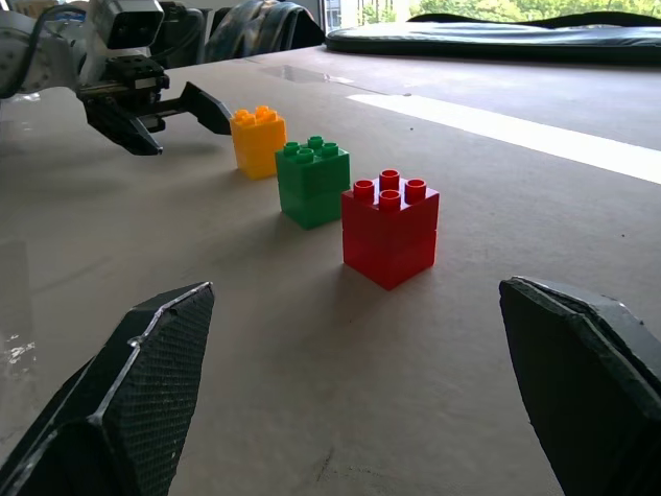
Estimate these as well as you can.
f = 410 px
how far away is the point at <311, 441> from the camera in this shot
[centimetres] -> 12.4 cm.
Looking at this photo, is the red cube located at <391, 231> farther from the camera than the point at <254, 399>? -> Yes.
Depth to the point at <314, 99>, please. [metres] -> 0.465 m.
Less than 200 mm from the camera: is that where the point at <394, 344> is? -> Yes.
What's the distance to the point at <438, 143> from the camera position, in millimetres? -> 323 mm.
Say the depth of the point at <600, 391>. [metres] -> 0.064 m.
